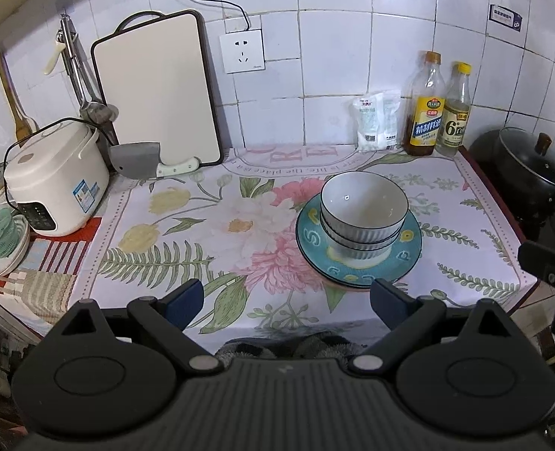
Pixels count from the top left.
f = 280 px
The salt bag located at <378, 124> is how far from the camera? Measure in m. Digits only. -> 0.588
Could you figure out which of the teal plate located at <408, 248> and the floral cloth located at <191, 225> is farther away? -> floral cloth
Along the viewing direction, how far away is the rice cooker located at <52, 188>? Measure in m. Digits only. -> 0.441
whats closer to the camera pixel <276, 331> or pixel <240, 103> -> pixel <276, 331>
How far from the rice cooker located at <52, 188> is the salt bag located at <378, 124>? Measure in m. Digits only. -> 0.735
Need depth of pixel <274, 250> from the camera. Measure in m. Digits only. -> 0.477
